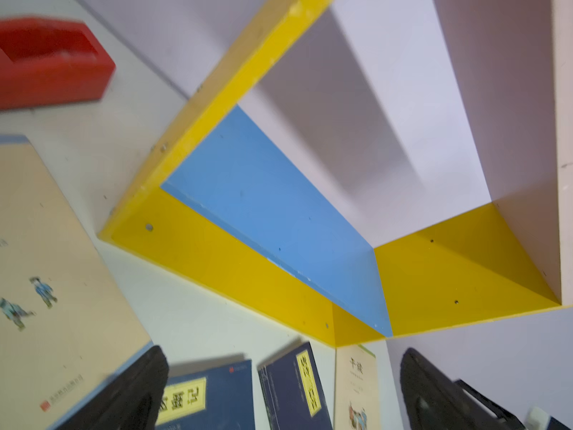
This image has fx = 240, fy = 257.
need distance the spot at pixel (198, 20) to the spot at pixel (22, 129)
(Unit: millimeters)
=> 316 mm.
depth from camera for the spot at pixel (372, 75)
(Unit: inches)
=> 19.4 in.
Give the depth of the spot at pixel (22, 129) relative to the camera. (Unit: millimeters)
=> 265 mm.
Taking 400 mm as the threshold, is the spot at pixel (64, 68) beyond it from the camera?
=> No.
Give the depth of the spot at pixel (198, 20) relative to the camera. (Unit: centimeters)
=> 43.1 cm.
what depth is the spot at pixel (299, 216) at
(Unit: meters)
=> 0.373 m.
